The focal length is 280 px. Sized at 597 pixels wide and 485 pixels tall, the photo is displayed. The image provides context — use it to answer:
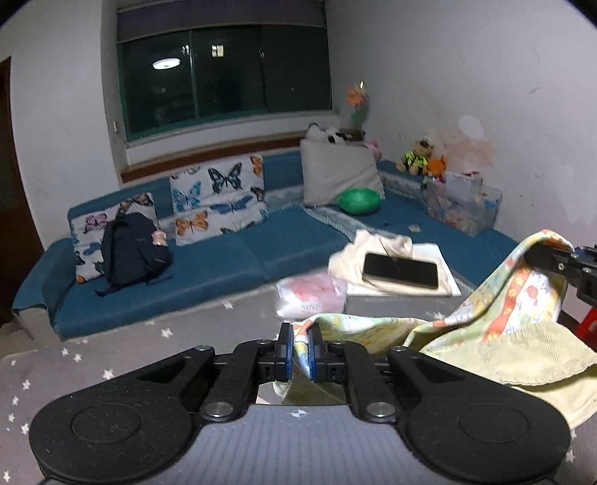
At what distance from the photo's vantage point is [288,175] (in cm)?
184.7

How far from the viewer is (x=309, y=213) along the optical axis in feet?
5.884

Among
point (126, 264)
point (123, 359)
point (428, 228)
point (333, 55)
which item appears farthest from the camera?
point (333, 55)

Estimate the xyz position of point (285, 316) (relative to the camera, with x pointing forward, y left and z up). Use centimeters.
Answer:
(49.1, 2.7, -9.6)

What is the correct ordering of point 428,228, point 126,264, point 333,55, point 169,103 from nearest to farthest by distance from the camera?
point 126,264, point 428,228, point 169,103, point 333,55

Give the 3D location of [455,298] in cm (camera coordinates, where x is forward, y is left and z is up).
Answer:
(50.6, -31.9, -7.3)

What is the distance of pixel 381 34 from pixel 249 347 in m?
2.494

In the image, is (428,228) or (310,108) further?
(310,108)

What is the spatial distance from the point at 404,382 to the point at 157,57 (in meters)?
2.769

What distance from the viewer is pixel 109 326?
98.5 centimetres

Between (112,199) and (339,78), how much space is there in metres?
2.299

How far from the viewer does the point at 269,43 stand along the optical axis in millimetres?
2030

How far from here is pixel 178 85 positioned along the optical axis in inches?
75.73

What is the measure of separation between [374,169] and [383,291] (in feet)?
5.281

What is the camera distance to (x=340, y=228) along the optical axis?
1544mm

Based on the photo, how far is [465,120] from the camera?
1.335 m

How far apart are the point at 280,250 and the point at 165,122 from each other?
1.728 meters

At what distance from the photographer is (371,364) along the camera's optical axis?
8.5 cm

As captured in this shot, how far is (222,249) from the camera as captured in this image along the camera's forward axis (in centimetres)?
145.2

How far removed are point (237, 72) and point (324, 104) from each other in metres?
0.959

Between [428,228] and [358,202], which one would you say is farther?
[358,202]

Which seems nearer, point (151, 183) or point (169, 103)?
point (151, 183)

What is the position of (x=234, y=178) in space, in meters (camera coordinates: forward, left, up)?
(1.644, 0.409, 0.527)
